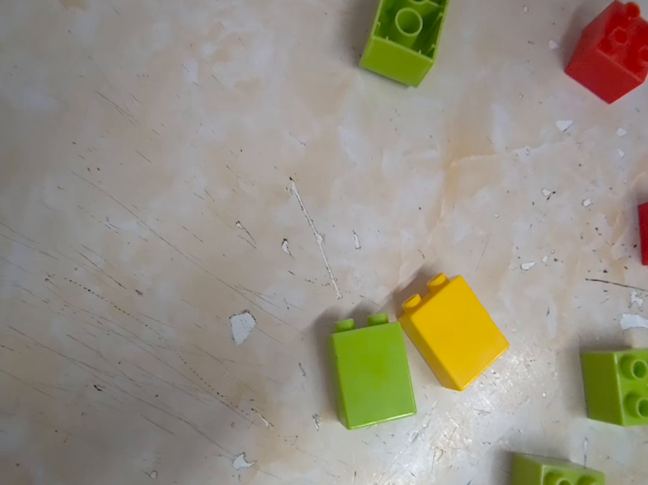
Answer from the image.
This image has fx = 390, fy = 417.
What distance separates the small green brick at (628, 379) from the yellow brick at (455, 335), in millimetres? Digits only.
84

Is the yellow brick at (455, 335) more than 20 millimeters wide, edge to edge? Return a boolean.
True

